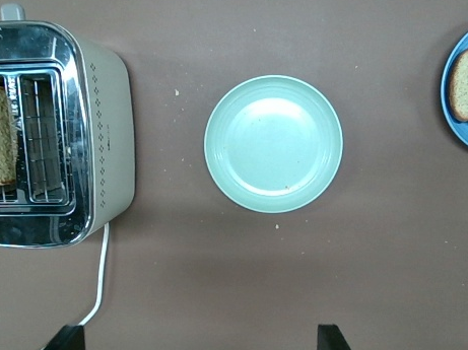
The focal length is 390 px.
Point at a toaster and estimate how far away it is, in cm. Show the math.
Location: (65, 83)
Endpoints: (30, 20), (59, 246)
Size in the image = sqrt((59 - 30)^2 + (246 - 20)^2) = 228 px
True size ≈ 24.4 cm
Depth = focal length * true size / size in the image = 390 * 24.4 / 228 = 41.7 cm
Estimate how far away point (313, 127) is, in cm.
57.4
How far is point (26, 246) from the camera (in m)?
0.446
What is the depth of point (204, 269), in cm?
63.0
